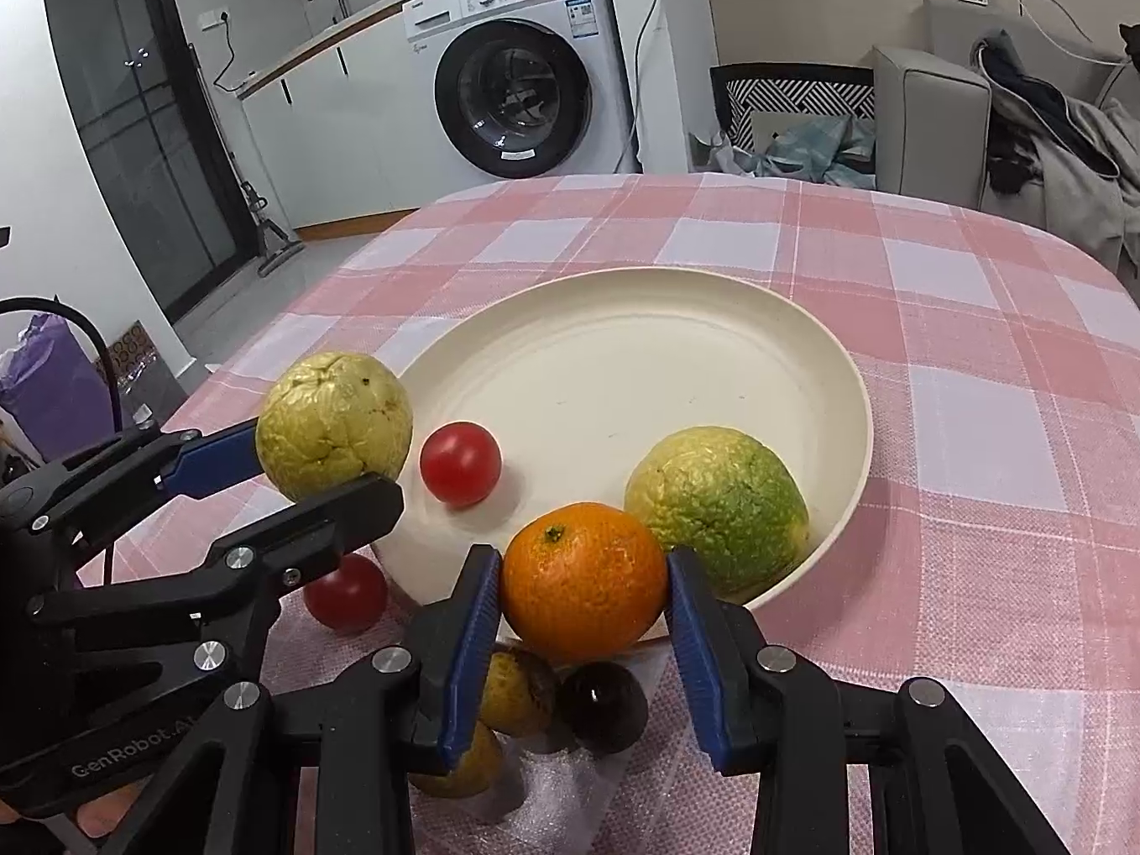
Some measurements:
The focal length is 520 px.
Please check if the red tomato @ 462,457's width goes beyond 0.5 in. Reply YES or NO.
YES
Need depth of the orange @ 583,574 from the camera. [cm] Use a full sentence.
Relative to the camera, the orange @ 583,574 sits at a depth of 10.5 cm.
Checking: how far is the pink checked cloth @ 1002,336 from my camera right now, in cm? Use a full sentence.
The pink checked cloth @ 1002,336 is at a depth of 21.1 cm.
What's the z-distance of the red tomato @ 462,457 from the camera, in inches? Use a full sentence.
Seen from the camera, the red tomato @ 462,457 lies at a depth of 7.2 in.
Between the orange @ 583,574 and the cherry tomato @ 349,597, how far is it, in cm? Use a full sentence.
The straight-line distance between the cherry tomato @ 349,597 and the orange @ 583,574 is 9.6 cm.
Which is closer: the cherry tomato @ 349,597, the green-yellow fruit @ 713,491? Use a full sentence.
Of the cherry tomato @ 349,597 and the green-yellow fruit @ 713,491, the one in front from the camera's view is the green-yellow fruit.
